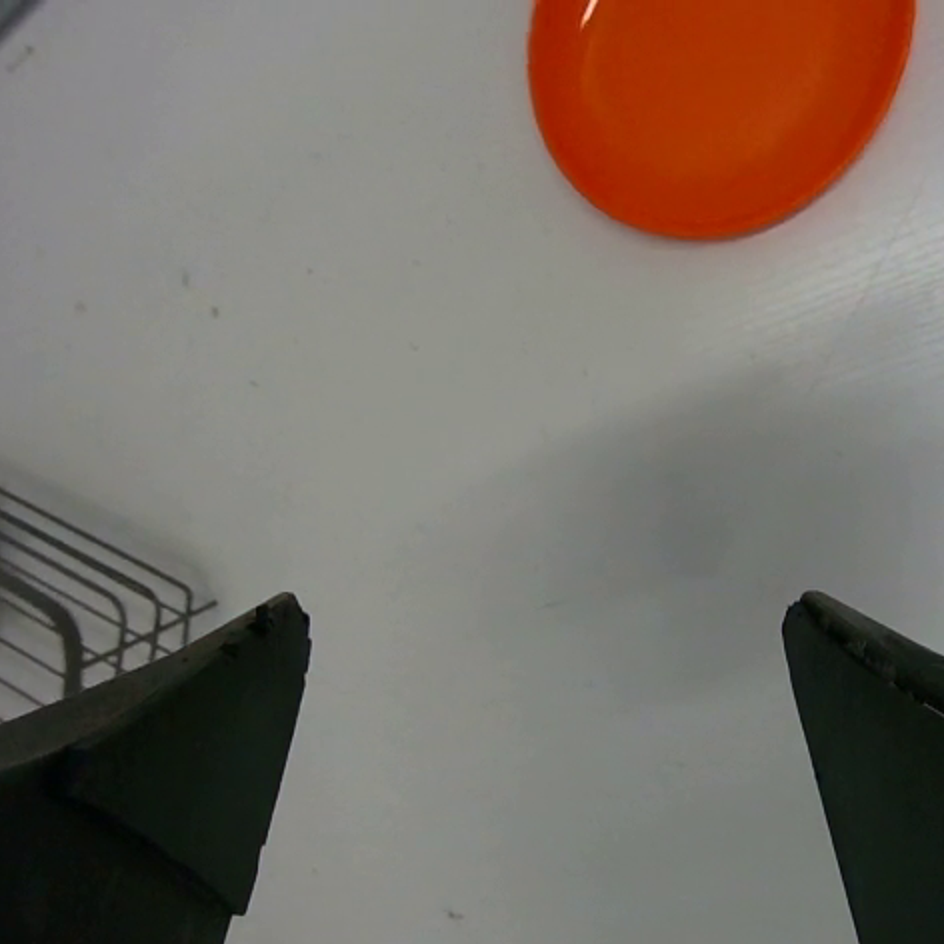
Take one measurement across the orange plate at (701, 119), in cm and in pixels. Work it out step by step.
True span ~ 13.7 cm
Edge pixels: (537, 119), (881, 119)
Span in the image = 881 - 537 = 344 px
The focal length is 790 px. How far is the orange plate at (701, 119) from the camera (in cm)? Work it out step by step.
Distance from the camera = focal length * true span / span in the image = 790 * 13.7 / 344 = 31.5 cm
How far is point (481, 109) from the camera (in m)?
0.359
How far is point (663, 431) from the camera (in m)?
0.353
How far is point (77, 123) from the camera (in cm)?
45.2
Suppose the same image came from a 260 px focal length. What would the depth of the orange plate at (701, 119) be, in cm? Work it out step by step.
Distance from the camera = focal length * true span / span in the image = 260 * 13.7 / 344 = 10.4 cm
